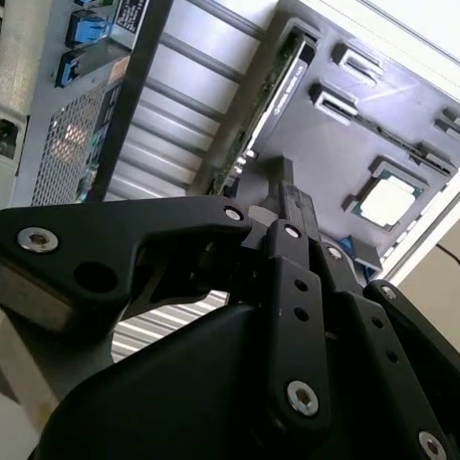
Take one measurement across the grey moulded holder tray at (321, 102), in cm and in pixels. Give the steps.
Actual span ≈ 21.4 cm
Edge pixels: (237, 92), (440, 189)
Apparent span = √((440 - 237)² + (189 - 92)²) = 225 px
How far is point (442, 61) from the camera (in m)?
0.33
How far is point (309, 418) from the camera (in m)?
0.06
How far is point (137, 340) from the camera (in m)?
0.51
